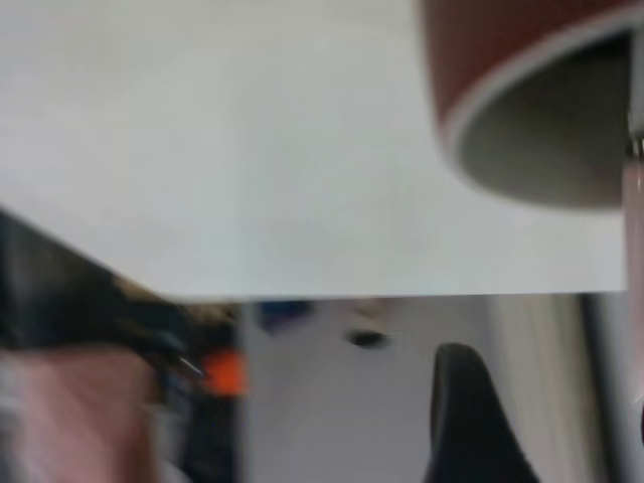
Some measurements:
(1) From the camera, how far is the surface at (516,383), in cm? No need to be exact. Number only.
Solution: 118
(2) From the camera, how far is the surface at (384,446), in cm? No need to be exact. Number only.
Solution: 127
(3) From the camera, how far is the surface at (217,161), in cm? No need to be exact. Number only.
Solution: 32
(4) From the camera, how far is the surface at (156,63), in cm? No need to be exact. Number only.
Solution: 25
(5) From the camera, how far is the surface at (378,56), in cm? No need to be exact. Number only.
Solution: 24
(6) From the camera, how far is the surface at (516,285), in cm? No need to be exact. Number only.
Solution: 53
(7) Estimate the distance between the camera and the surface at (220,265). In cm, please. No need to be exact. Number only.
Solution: 49
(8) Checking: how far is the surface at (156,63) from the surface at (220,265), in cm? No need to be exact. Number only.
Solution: 25
